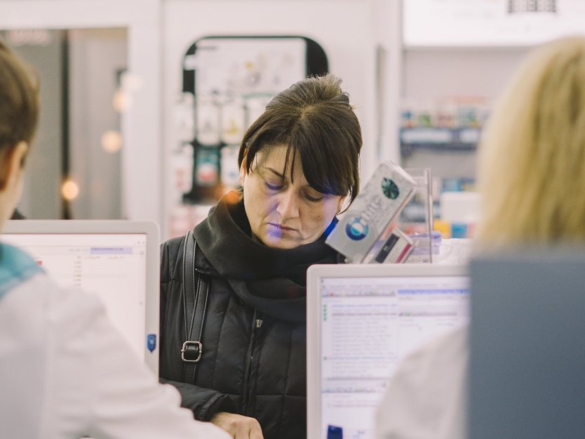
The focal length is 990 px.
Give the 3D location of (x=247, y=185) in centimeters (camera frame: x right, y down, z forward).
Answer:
(-10, -7, 216)

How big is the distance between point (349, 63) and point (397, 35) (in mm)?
395

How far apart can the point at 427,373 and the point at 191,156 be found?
4277mm

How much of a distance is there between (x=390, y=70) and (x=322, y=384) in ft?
11.8

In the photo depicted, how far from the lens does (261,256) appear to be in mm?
2017

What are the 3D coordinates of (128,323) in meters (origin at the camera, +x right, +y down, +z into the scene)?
(-0.29, 0.18, 1.75)

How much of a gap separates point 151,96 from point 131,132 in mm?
227

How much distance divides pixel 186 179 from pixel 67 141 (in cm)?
81

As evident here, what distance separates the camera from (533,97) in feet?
3.56

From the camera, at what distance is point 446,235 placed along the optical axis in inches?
114

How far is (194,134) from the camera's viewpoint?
17.4 ft

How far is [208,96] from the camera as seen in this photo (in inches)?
207

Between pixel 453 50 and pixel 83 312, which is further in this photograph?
pixel 453 50

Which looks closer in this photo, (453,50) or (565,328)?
(565,328)

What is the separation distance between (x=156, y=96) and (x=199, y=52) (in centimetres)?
34

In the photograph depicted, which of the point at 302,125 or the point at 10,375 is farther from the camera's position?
the point at 302,125

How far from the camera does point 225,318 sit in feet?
6.64

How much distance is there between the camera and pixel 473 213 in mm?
3263

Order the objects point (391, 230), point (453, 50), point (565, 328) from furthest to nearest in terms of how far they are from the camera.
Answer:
point (453, 50) > point (391, 230) > point (565, 328)

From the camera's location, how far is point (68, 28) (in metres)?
5.52

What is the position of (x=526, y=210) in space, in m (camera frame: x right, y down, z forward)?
(0.25, -0.01, 1.06)

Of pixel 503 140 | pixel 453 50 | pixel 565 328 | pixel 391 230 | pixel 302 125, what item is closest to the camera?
pixel 565 328

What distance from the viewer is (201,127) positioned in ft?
17.3
